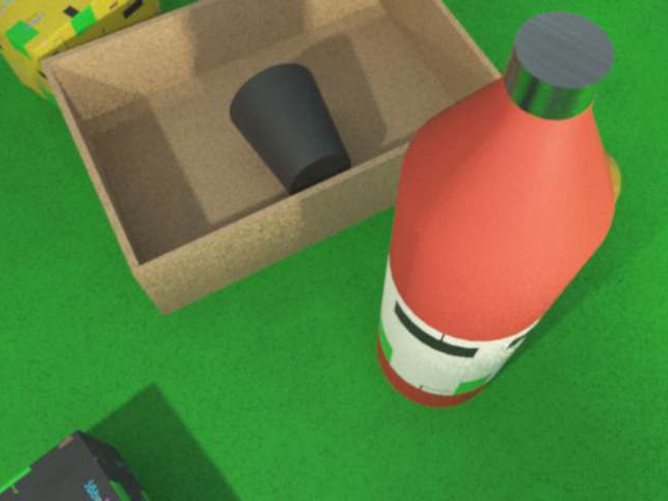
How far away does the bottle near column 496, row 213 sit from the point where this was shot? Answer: 233 mm.
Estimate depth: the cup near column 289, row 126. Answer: 478 mm.
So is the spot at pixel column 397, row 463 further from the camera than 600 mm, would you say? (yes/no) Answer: No.
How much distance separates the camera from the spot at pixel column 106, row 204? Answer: 447 mm.
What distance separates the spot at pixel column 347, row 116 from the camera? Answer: 563 mm.
